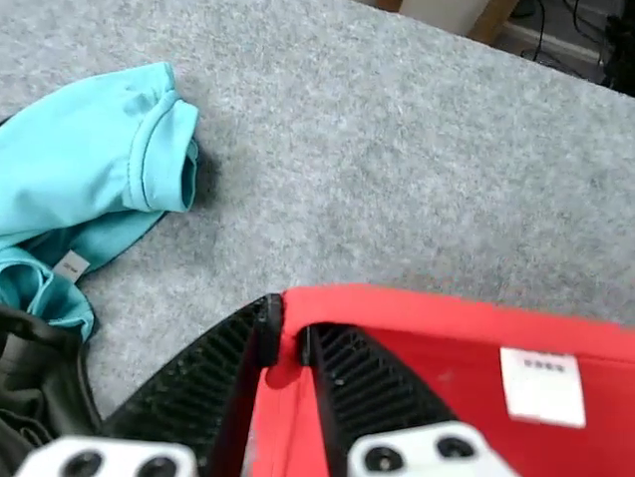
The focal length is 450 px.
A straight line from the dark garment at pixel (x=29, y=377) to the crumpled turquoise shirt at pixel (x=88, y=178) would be 11 centimetres long.
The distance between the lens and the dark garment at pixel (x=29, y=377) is 23 centimetres.
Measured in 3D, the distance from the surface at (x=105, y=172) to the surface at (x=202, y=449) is 18 centimetres.
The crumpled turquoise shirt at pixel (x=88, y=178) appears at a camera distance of 22 centimetres.
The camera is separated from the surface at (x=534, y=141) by 29 centimetres.
